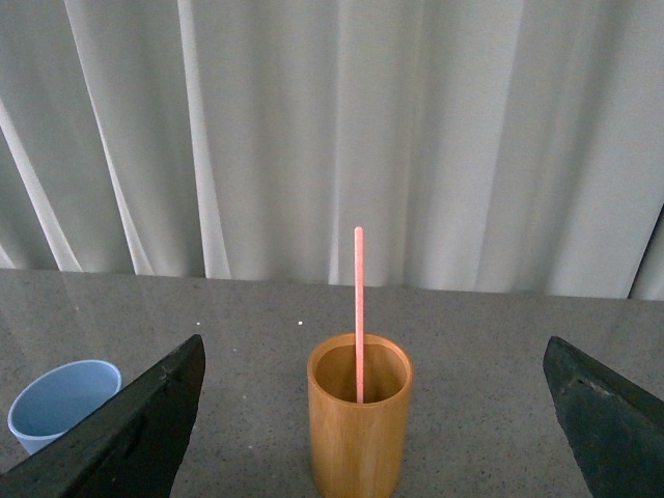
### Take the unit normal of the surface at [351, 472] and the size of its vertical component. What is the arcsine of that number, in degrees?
1

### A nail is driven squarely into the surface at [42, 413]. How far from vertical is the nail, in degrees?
76

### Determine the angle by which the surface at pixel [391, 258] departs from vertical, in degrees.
1

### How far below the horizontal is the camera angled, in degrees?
28

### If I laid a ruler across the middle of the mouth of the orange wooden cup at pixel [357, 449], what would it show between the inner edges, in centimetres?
7.3

